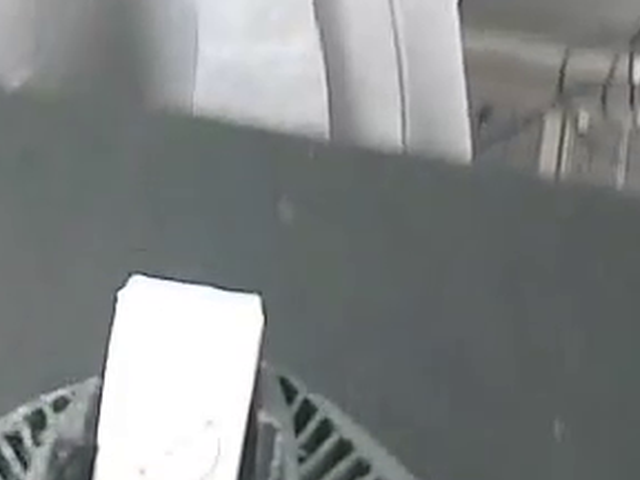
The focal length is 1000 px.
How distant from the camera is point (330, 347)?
1.218 feet

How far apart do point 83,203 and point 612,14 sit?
126.8cm

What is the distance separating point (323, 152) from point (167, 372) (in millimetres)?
297

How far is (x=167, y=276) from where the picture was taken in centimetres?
38.6

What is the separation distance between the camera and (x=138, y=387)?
125mm

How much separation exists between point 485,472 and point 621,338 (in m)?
0.072

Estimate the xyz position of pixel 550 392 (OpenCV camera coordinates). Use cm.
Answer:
(8.1, 5.4, 36.1)

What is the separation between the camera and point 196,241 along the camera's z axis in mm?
395

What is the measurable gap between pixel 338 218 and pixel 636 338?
11.9 centimetres

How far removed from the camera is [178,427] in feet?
0.412

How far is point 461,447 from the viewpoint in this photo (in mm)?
351

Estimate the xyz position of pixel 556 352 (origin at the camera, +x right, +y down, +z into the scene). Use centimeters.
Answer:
(8.5, 4.1, 36.9)

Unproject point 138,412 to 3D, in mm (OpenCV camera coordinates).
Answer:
(-23, 22, 125)

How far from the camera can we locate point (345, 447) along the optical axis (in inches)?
4.69

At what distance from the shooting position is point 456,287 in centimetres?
38.3

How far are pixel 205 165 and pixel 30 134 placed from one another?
0.078 meters

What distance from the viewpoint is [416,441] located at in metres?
0.352

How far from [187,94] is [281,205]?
0.098 m
